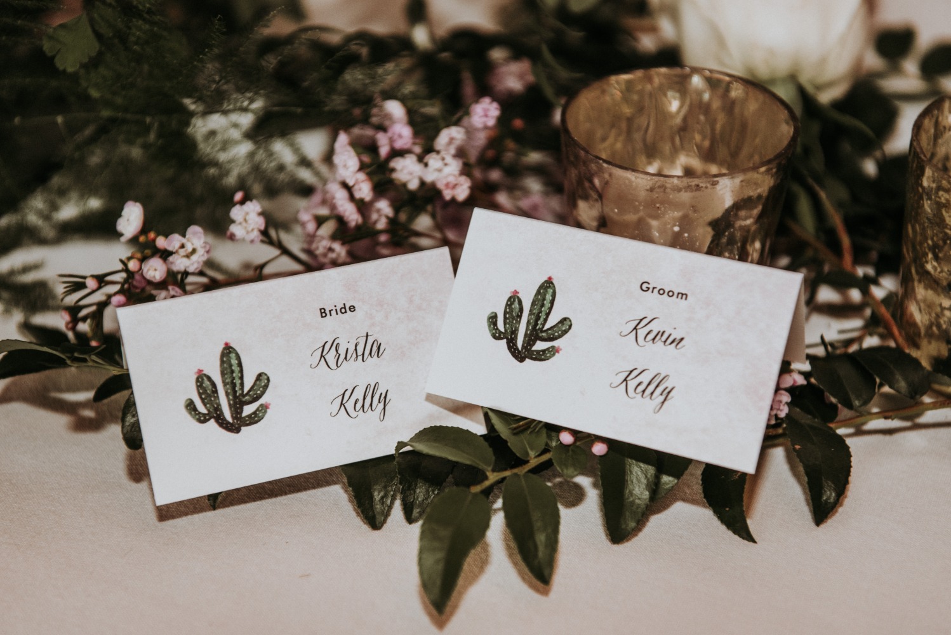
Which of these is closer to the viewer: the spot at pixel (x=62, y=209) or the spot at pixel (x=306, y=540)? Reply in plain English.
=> In the depth comparison of the spot at pixel (x=62, y=209) and the spot at pixel (x=306, y=540), the closer one is the spot at pixel (x=306, y=540).
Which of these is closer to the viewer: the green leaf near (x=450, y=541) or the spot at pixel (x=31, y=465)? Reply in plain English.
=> In the depth comparison of the green leaf near (x=450, y=541) and the spot at pixel (x=31, y=465), the closer one is the green leaf near (x=450, y=541).
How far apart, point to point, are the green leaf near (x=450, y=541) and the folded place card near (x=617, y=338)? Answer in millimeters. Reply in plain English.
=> The distance separating the green leaf near (x=450, y=541) and the folded place card near (x=617, y=338) is roughly 72 millimeters.
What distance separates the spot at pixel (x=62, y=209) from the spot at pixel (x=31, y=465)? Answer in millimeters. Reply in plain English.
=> The estimated distance from the spot at pixel (x=31, y=465) to the spot at pixel (x=62, y=209) is 116 millimeters.
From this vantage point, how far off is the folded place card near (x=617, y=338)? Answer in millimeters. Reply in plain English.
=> Looking through the camera, the folded place card near (x=617, y=338) is about 303 millimeters away.
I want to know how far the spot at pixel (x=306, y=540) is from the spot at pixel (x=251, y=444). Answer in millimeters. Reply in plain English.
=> The straight-line distance between the spot at pixel (x=306, y=540) and the spot at pixel (x=251, y=444) is 32 millimeters.
